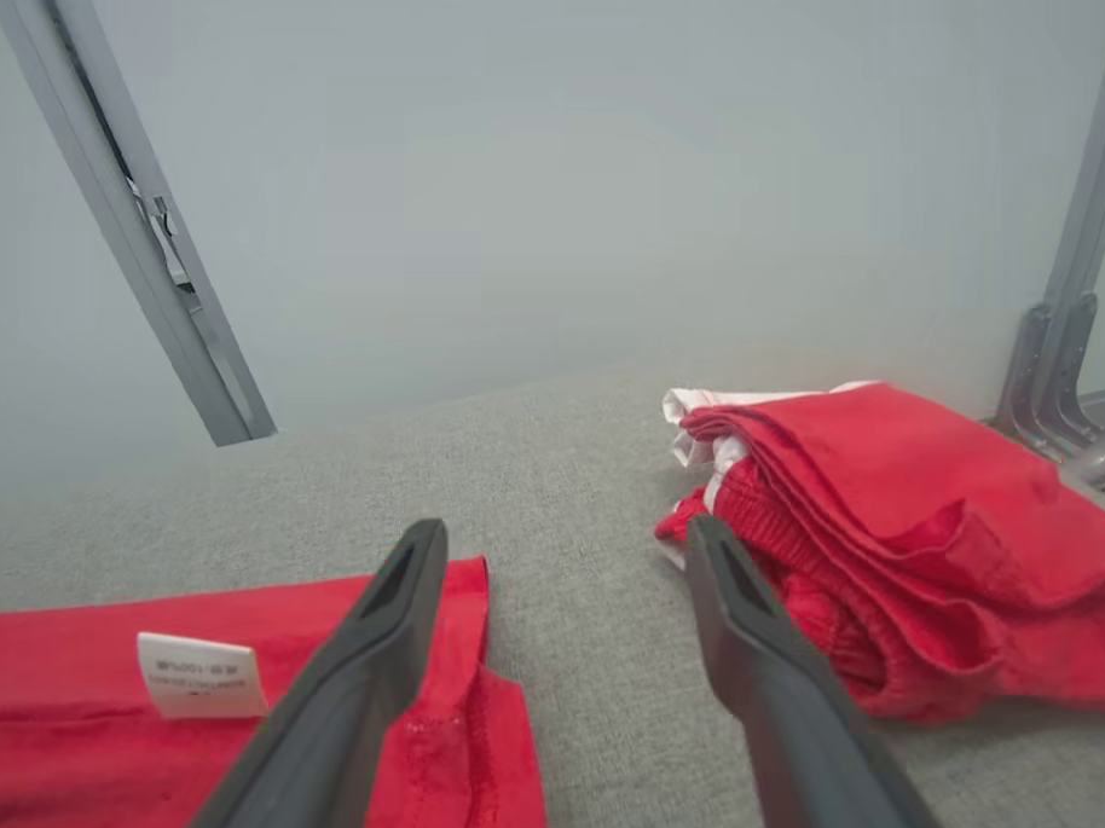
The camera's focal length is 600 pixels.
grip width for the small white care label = 1.0 in.
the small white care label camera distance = 5.3 in.
